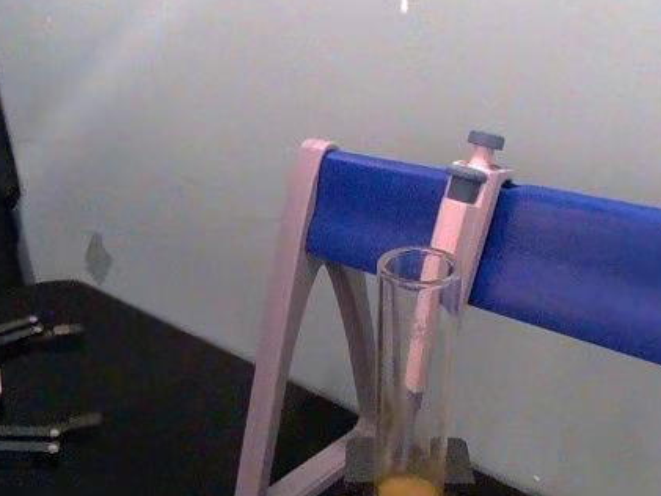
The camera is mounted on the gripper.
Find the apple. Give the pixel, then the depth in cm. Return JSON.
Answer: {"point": null, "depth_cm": null}
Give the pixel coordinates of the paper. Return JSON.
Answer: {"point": null}
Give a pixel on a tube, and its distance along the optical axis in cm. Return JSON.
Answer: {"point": [413, 404], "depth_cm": 12.4}
